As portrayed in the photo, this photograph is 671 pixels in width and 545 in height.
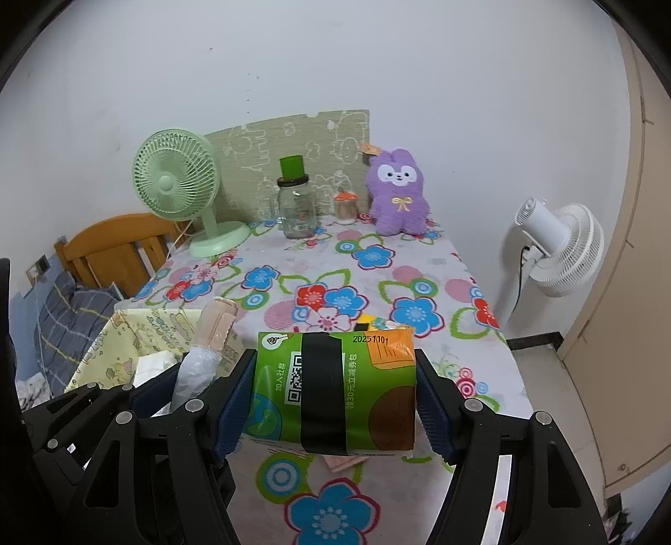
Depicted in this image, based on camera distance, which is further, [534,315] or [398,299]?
[534,315]

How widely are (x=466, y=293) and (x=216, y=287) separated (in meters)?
0.46

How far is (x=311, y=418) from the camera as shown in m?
0.09

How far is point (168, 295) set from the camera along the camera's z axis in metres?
0.46

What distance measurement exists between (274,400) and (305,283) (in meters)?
0.35

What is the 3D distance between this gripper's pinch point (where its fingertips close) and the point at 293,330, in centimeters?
24.0

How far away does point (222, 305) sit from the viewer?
155 mm

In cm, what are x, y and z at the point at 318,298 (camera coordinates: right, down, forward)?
(-2.5, 1.8, 41.1)

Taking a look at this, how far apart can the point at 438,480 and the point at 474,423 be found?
0.19 metres

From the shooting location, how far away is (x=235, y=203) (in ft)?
2.25

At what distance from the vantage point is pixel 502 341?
11.80 inches

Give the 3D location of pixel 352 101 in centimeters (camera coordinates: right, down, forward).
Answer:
(4.5, -45.1, 50.9)

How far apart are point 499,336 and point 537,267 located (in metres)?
0.44

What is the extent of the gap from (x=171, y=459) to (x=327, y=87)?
2.259ft

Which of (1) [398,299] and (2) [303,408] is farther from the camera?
(1) [398,299]

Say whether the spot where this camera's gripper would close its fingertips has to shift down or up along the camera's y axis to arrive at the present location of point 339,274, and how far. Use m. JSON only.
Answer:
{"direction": "up", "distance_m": 0.059}

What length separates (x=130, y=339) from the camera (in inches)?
11.12

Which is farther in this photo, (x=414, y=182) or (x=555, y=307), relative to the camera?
(x=555, y=307)

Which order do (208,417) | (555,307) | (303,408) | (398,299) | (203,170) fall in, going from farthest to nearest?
(555,307) → (203,170) → (398,299) → (303,408) → (208,417)

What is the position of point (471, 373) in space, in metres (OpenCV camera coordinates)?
(0.168, 0.105, 0.271)

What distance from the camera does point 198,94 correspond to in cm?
47.7

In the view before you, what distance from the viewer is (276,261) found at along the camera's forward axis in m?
0.52

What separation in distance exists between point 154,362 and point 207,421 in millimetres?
292

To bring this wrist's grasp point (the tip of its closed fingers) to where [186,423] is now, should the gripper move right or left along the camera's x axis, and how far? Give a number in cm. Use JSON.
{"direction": "left", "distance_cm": 4.6}

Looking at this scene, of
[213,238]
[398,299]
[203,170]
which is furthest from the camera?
[213,238]

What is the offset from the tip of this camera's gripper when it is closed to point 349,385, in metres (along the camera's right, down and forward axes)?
(0.005, 0.002, -0.034)

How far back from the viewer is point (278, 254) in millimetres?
540
